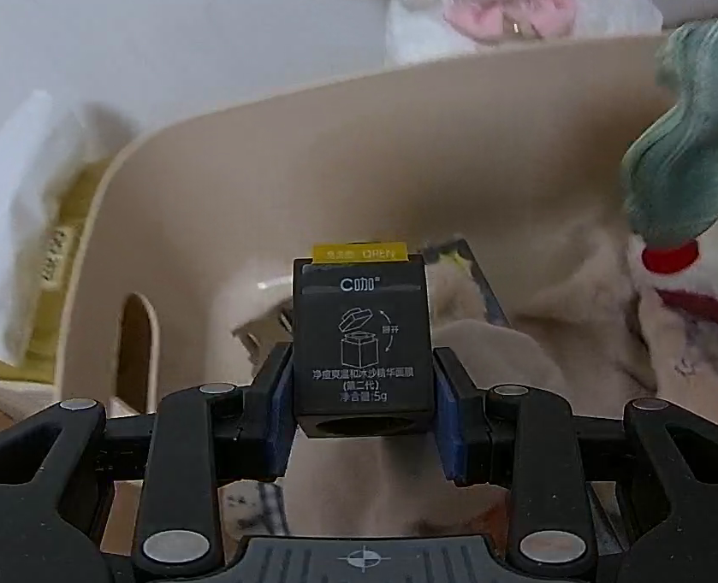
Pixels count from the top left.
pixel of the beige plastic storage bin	(334,94)
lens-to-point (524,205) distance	294 mm
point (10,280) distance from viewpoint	258 mm
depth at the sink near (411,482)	not in this picture
